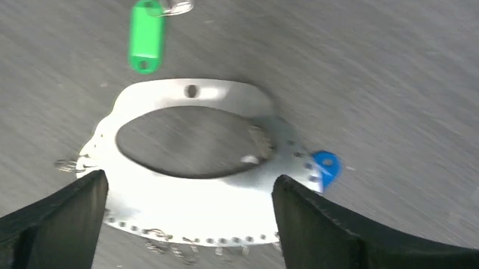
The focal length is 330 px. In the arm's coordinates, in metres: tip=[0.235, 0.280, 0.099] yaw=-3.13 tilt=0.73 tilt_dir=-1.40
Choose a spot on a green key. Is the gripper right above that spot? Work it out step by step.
Green key: at (148, 18)
Where the gripper would land: (207, 147)
Error right in the image ≈ -0.039 m
Error up in the image ≈ 0.087 m
Image right, in the arm's axes = (cos(yaw), sin(yaw)) = (cos(-3.13), sin(-3.13)) = (-1.000, -0.012)
Image up, in the arm's axes = (-sin(yaw), cos(yaw)) = (0.012, -1.000)
Move = error right × image right + error up × image up = -0.039 × (-1.000, -0.012) + 0.087 × (0.012, -1.000) = (0.040, -0.087) m
Goal = tip + move = (0.235, 0.280) + (0.040, -0.087) = (0.275, 0.193) m
Distance to move = √(0.040² + (-0.087)²) = 0.096 m
Lined up (within 0.02 m)? 0.096 ≥ 0.02, so no
